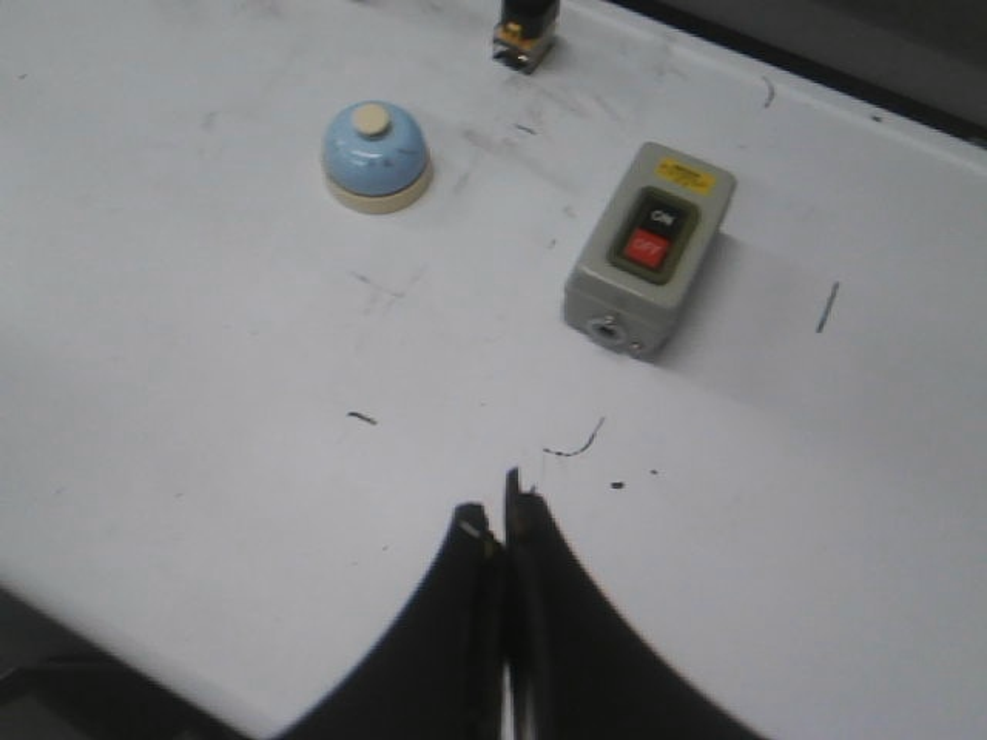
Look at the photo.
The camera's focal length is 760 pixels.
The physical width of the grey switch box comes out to 0.05 meters.
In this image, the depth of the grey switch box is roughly 0.36 meters.
